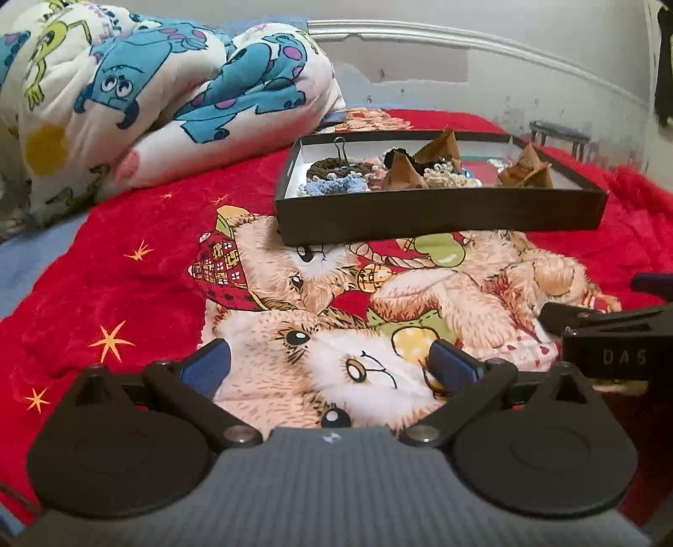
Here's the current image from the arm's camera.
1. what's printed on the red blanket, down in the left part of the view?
It has yellow-gold star shapes on it.
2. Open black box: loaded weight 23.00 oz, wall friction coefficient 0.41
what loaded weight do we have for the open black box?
The loaded weight is given as 23.00 oz.
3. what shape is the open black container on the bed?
shallow rectangle
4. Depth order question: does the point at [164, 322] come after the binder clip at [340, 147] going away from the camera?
no
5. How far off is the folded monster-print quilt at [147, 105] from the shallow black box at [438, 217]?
approx. 43.9 centimetres
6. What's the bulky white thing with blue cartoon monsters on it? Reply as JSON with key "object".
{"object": "quilt"}
